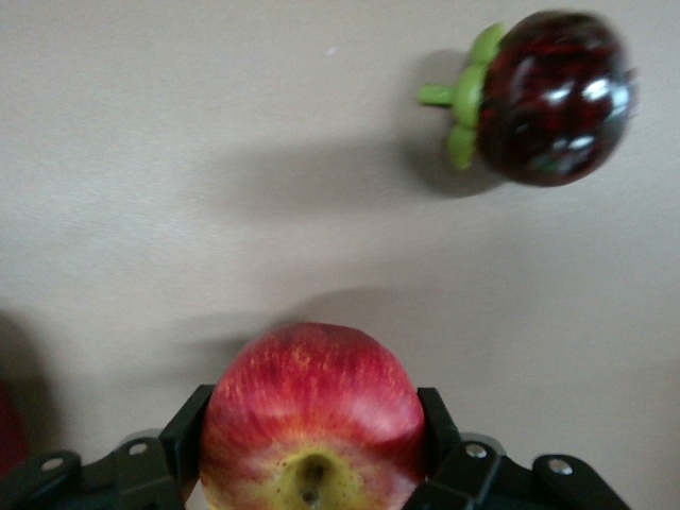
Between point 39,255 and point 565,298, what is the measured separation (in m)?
0.245

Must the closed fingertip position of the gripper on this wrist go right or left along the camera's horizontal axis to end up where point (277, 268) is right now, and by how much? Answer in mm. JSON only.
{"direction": "left", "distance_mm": 19}

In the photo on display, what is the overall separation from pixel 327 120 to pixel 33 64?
119 mm

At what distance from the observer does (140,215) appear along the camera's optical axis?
176 millimetres

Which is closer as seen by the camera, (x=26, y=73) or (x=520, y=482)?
(x=520, y=482)

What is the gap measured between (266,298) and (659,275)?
0.200m

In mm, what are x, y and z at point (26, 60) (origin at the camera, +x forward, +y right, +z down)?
(162, -126, -79)

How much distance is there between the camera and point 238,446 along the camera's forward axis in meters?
0.116

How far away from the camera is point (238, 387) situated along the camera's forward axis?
0.121 meters

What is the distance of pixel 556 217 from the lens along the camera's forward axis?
199mm

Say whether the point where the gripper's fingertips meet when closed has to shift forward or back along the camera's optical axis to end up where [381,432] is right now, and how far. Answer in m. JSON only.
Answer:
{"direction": "back", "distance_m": 0.047}

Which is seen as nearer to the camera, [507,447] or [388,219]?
[388,219]

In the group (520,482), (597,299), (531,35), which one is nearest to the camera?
(520,482)

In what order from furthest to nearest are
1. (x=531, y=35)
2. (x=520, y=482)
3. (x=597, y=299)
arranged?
(x=597, y=299), (x=531, y=35), (x=520, y=482)

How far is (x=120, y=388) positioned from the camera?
0.186 metres

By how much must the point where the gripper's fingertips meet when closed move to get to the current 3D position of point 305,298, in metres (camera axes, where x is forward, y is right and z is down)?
(0.026, -0.007, -0.044)

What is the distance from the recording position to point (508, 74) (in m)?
0.142

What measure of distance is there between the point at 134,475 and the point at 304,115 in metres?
0.143

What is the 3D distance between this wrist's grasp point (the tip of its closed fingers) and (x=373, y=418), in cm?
5.3

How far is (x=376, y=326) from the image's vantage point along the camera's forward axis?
0.645ft

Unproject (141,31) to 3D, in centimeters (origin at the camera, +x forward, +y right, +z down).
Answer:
(16.5, -8.2, -9.3)

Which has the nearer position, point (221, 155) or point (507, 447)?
point (221, 155)

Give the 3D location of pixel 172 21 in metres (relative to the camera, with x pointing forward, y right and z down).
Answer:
(0.166, -0.070, -0.097)

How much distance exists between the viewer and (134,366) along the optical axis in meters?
0.186

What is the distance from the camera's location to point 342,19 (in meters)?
0.174

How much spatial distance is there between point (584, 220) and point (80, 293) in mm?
237

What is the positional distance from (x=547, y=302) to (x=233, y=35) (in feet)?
0.626
